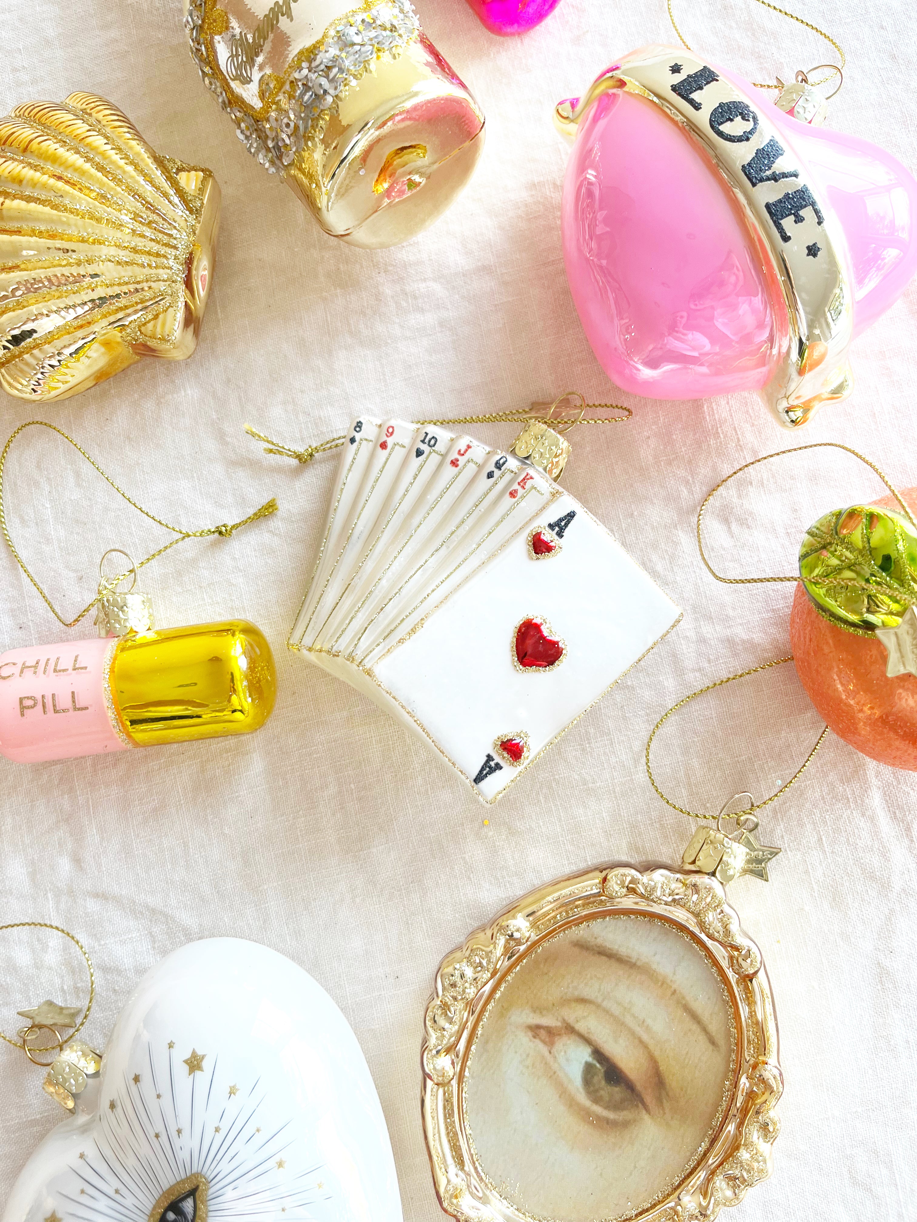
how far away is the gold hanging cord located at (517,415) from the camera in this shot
28.6 cm

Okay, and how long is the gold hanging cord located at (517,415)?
8.5 cm

